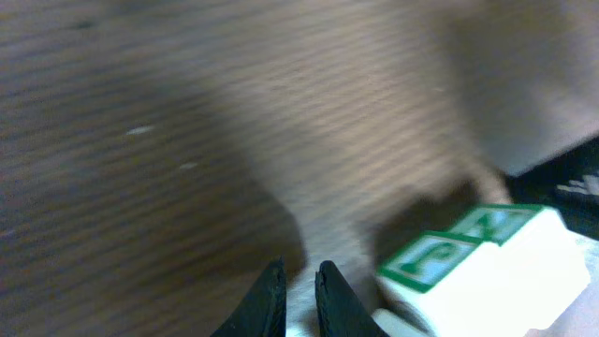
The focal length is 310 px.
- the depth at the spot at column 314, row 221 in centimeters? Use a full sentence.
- The spot at column 314, row 221 appears at a camera distance of 11.2 cm.
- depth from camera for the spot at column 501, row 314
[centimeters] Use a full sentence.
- The camera sees the spot at column 501, row 314 at a depth of 9.6 cm.
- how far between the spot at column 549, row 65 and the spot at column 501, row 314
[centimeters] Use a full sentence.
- Taking depth into account, the spot at column 549, row 65 and the spot at column 501, row 314 are 14.3 cm apart.
